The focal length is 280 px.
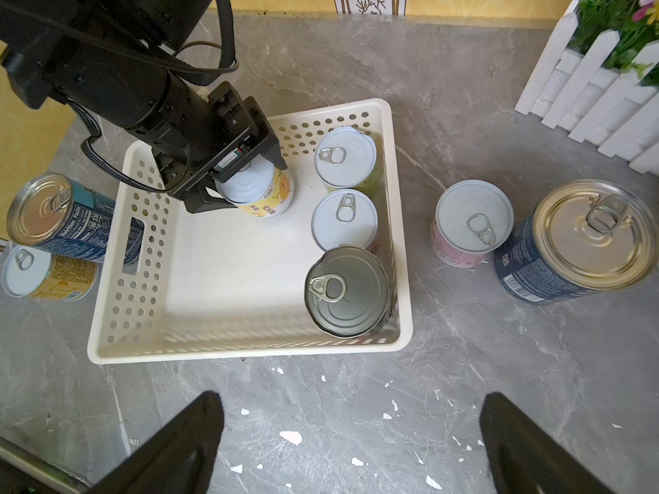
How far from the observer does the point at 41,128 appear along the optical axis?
0.560 metres

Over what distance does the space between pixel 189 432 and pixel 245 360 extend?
29.0 cm

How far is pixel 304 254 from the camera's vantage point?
1.216 feet

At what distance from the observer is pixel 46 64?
0.161 metres

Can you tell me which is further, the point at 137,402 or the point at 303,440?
the point at 137,402

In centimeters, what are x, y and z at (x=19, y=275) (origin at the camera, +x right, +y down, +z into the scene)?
(-40.5, 3.4, 38.5)

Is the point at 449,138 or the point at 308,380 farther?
the point at 449,138

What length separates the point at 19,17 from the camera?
0.466 feet

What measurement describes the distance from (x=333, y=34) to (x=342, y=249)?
1.332ft

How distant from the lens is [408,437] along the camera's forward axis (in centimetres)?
29.1

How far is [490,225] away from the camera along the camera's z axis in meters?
0.273

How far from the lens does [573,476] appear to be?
0.192 ft

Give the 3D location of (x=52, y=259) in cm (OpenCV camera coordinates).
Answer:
(-36.5, 1.5, 38.6)

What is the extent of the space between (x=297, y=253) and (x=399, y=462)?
0.249 metres

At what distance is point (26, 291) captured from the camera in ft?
1.234

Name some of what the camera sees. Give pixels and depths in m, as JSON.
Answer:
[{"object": "yellow can", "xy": [263, 194], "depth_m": 0.326}, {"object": "silver-lidded can", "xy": [347, 290], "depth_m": 0.240}, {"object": "basket", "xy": [242, 353], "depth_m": 0.269}]

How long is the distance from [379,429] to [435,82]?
43.9 cm

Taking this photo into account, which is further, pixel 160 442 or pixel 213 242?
pixel 213 242
